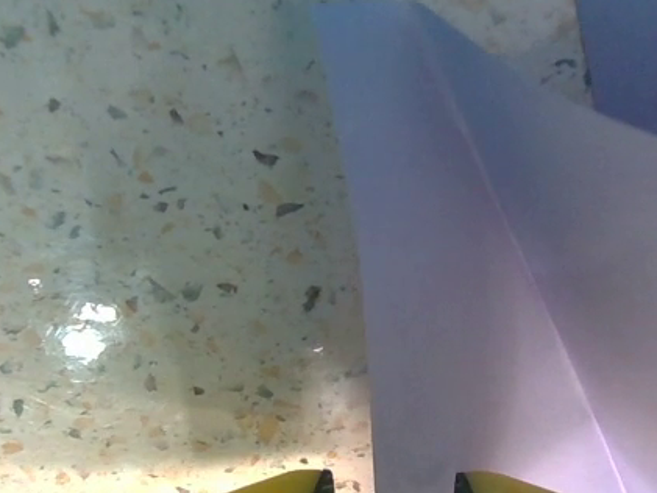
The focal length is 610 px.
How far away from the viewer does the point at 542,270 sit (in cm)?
9.2

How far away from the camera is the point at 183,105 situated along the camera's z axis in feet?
0.259

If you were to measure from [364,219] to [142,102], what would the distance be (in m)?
0.032

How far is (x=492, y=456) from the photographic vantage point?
0.104 meters

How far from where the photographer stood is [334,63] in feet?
0.257

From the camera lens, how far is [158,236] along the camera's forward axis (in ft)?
0.279

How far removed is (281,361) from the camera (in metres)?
0.095

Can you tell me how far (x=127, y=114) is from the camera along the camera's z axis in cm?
7.9

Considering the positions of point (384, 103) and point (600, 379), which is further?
point (600, 379)

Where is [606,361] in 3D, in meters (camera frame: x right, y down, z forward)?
(0.048, 0.020, 0.100)

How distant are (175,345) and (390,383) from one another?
0.034 metres

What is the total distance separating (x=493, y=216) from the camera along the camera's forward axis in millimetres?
88

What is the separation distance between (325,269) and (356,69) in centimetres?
2.8

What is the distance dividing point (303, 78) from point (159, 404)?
0.177 feet

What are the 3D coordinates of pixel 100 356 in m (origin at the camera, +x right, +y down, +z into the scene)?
(-0.033, 0.016, 0.091)

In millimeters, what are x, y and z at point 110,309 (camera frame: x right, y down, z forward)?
(-31, 9, 88)

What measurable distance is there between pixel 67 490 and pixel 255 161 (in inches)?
2.47

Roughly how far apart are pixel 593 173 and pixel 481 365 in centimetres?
3.5

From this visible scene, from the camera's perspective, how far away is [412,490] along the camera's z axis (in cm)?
10.6

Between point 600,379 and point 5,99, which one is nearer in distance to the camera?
point 5,99
